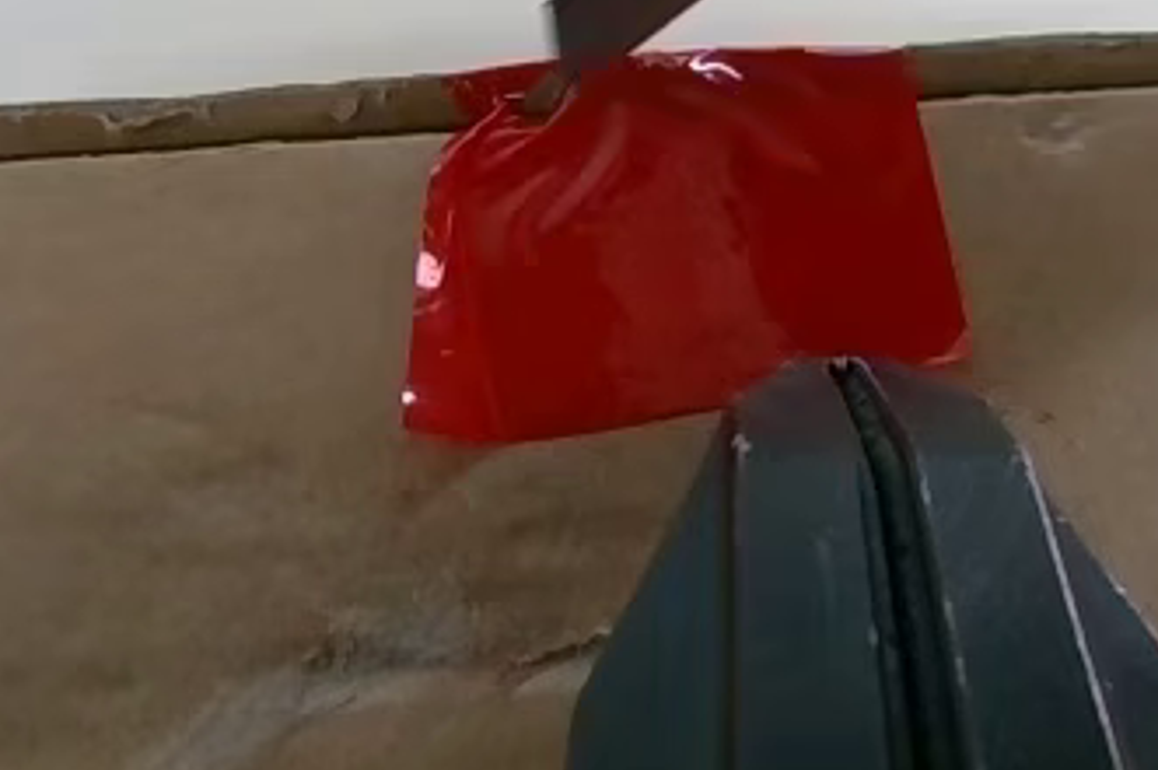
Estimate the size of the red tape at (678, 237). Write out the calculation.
Real span ≈ 4.3 cm
Opposite edges: (418, 265), (940, 209)
Apparent span = √((940 - 418)² + (265 - 209)²) = 525 px
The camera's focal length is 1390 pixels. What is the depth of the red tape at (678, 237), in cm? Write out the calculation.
Depth = focal length × real span / apparent span = 1390 × 4.3 / 525 = 11.4 cm
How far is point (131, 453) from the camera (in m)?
0.105
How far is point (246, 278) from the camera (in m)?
0.116
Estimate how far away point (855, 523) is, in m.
0.069
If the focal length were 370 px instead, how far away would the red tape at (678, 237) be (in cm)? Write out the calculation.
Depth = focal length × real span / apparent span = 370 × 4.3 / 525 = 3.0 cm
